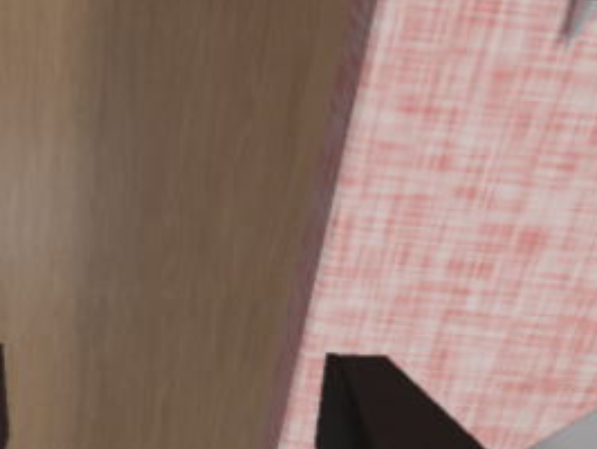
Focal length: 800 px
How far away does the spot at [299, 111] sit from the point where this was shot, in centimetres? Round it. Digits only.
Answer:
106
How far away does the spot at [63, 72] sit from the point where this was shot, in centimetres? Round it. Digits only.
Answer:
99
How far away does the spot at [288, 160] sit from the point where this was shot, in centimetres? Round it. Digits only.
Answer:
110
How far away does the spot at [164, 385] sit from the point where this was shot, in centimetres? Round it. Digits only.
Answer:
126
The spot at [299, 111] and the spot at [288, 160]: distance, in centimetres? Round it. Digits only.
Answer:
7
